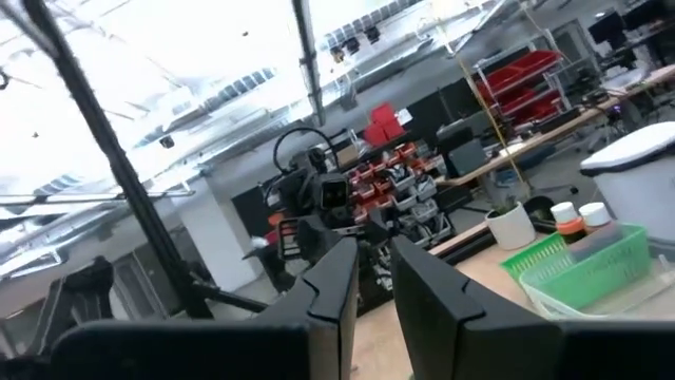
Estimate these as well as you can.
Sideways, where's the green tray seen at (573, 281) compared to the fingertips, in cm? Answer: right by 27.0 centimeters
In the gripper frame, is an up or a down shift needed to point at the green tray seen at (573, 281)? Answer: down
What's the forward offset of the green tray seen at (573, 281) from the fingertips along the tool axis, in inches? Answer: 9.8 inches
